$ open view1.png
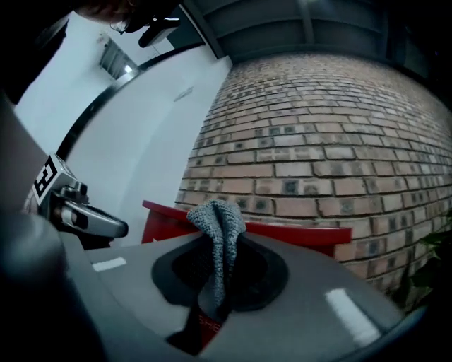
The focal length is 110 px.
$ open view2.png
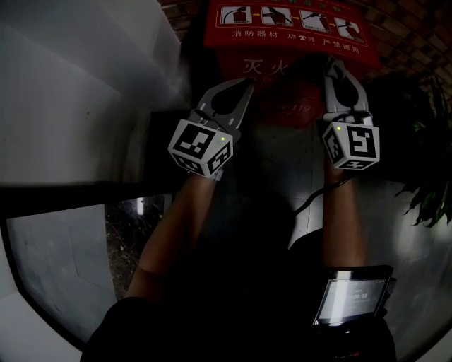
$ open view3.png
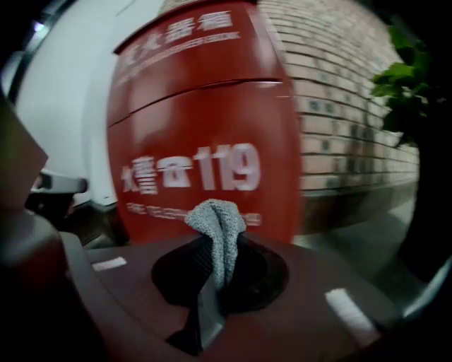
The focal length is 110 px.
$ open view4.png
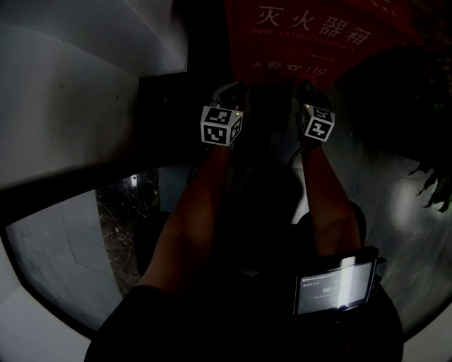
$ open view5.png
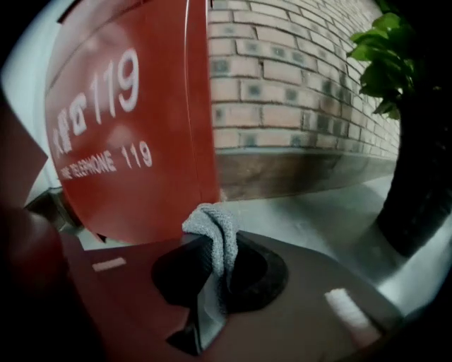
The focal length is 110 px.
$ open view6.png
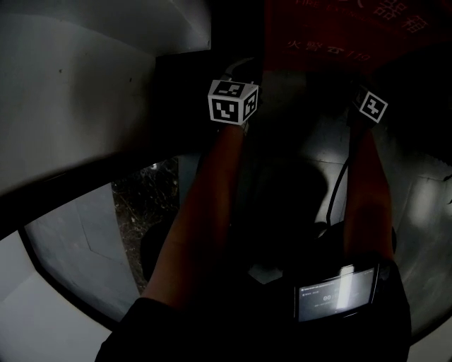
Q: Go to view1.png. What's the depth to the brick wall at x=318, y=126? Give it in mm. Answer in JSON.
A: {"answer_mm": 316}
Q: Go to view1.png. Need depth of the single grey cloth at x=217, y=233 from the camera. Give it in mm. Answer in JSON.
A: {"answer_mm": 87}
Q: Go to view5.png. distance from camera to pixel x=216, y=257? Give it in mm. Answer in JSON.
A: {"answer_mm": 85}
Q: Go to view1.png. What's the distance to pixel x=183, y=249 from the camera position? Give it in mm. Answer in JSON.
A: {"answer_mm": 61}
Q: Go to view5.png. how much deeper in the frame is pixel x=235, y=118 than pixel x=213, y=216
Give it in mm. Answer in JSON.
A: {"answer_mm": 81}
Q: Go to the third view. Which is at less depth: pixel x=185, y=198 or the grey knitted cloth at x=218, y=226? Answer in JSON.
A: {"answer": "grey knitted cloth at x=218, y=226"}
